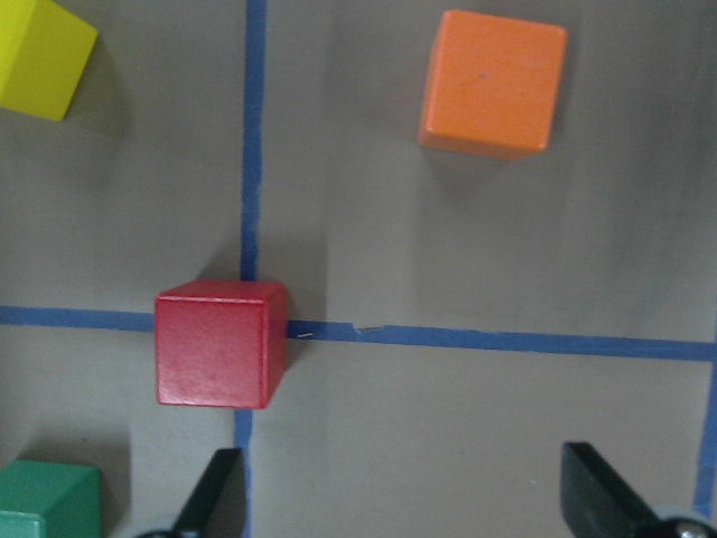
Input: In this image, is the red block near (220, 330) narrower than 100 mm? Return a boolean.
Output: True
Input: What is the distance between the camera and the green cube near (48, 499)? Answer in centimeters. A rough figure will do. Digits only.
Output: 25
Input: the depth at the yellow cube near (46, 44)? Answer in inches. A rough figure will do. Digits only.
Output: 9
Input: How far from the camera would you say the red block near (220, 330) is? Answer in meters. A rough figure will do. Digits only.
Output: 0.22
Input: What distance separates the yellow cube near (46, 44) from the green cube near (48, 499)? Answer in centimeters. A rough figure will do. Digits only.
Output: 21
